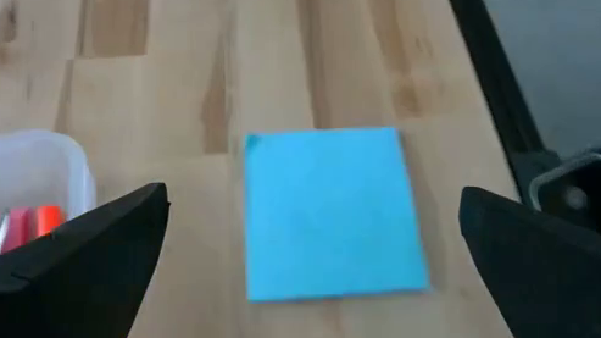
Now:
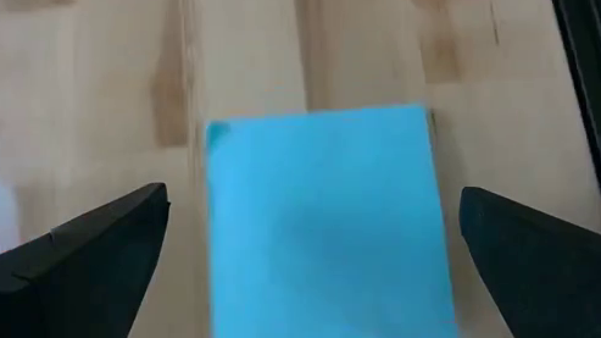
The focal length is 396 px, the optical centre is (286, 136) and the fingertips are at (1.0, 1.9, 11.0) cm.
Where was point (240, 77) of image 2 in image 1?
[268, 108]
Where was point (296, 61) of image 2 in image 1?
[307, 98]
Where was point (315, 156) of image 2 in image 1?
[323, 159]
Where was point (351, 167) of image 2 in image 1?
[348, 168]
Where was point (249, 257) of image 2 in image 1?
[275, 230]
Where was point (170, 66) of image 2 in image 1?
[214, 99]
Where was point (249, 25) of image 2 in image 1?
[274, 74]
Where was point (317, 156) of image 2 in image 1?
[324, 159]
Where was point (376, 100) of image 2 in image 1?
[363, 127]
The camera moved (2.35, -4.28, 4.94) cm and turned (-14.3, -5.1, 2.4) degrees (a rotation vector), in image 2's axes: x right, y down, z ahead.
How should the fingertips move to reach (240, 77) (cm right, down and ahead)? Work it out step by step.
Match in image 1: (268, 108)
Lens distortion: small
Corrected for the turn = (268, 108) rotated by (14.3, 5.1, -2.4) degrees = (300, 5)
Disparity in y = 5 - 77 = -72 px
Pixels from centre = 5 - 136 = -131 px
Depth = (focal length * move down - pixels from centre * move ahead) / disparity = (396 * (-4.28) - (-131) * 4.94) / (-72) = (-1694.88 - (-647.14)) / (-72) = -1047.74 / (-72) = 14.6 cm
Right of the camera = (x - centre x) * depth / focal length = (240 - 286) * 14.6 / 396 = -1.7 cm
Down from the camera = (y - centre y) * depth / focal length = (77 - 136) * 14.6 / 396 = -2.2 cm
Offset = (right, down, depth) - fingertips = (-1.7, -2.2, 14.6) - (1.0, 1.9, 11.0) = (-2.7, -4.1, 3.6) cm
Between the fingers? no
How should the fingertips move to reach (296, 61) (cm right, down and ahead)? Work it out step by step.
Match in image 1: (307, 98)
Lens distortion: small
Corrected for the turn = (307, 98) rotated by (14.3, 5.1, -2.4) degrees = (341, -9)
Disparity in y = -9 - 61 = -70 px
Pixels from centre = -9 - 136 = -145 px
Depth = (focal length * move down - pixels from centre * move ahead) / disparity = (396 * (-4.28) - (-145) * 4.94) / (-70) = (-1694.88 - (-716.3)) / (-70) = -978.58 / (-70) = 14.0 cm
Right of the camera = (x - centre x) * depth / focal length = (296 - 286) * 14.0 / 396 = 0.4 cm
Down from the camera = (y - centre y) * depth / focal length = (61 - 136) * 14.0 / 396 = -2.7 cm
Offset = (right, down, depth) - fingertips = (0.4, -2.7, 14.0) - (1.0, 1.9, 11.0) = (-0.6, -4.6, 3.0) cm
Between the fingers? no
